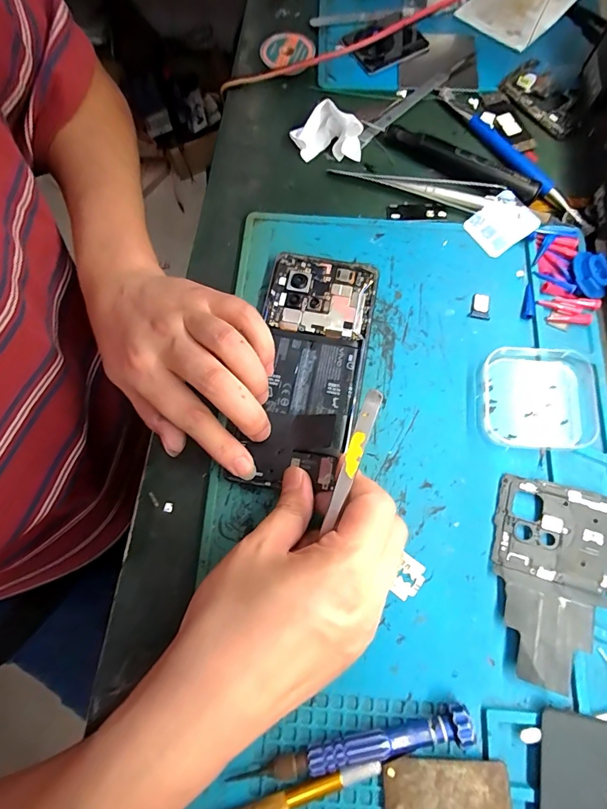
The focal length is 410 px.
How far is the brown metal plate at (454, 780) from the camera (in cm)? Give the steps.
Opposite edges: (383, 783), (508, 783)
Real span across the view ≈ 6.2 cm
Span in pixels = 508 − 383 = 125 px
Distance = focal length × real span / span in pixels = 410 × 6.2 / 125 = 20.3 cm
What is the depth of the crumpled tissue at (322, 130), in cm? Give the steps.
Opposite edges: (290, 131), (363, 131)
Real span across the view ≈ 5.7 cm
Span in pixels = 363 − 290 = 73 px
Distance = focal length × real span / span in pixels = 410 × 5.7 / 73 = 32.0 cm
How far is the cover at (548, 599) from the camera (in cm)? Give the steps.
Opposite edges: (551, 483), (551, 691)
Real span across the view ≈ 11.6 cm
Span in pixels = 691 − 483 = 208 px
Distance = focal length × real span / span in pixels = 410 × 11.6 / 208 = 22.9 cm
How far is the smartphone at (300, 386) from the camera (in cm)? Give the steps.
Opposite edges: (313, 256), (272, 488)
Real span across the view ≈ 15.3 cm
Span in pixels = √((313 − 272)² + (488 − 256)²) = 236 px
Distance = focal length × real span / span in pixels = 410 × 15.3 / 236 = 26.6 cm
